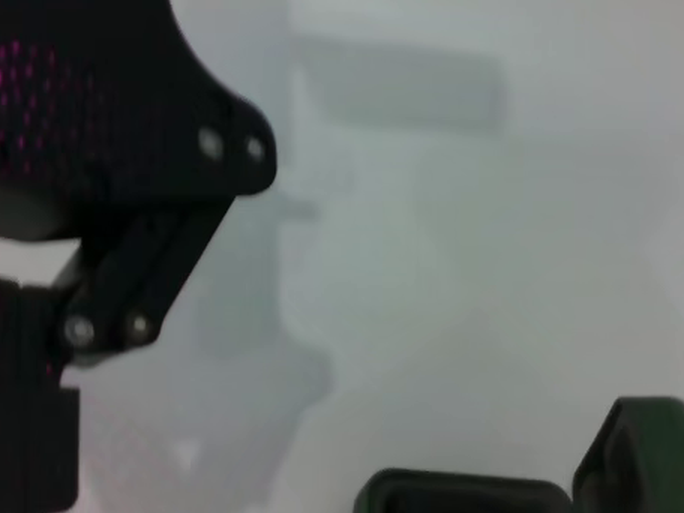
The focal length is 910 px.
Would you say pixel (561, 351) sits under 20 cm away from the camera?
no
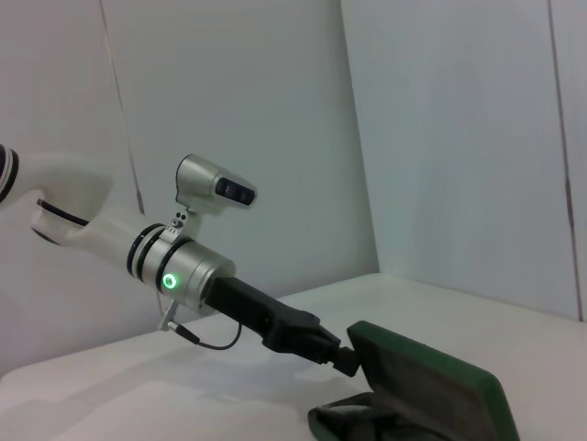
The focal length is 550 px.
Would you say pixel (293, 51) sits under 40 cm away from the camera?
no
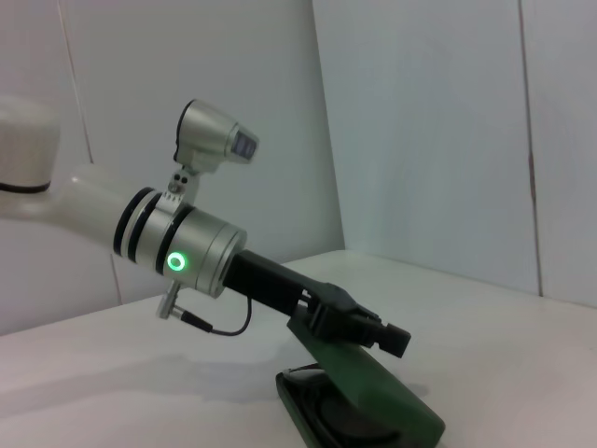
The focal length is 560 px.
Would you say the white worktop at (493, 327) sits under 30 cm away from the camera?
no
